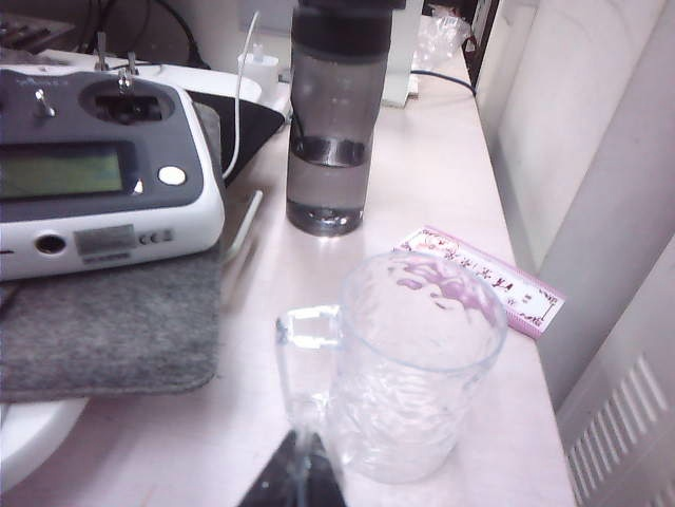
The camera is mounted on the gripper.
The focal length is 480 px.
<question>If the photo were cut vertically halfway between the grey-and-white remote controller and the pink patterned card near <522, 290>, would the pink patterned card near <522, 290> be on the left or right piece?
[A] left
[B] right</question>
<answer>[B] right</answer>
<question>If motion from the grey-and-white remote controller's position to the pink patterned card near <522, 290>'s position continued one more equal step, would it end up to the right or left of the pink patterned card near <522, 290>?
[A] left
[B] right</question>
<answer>[B] right</answer>
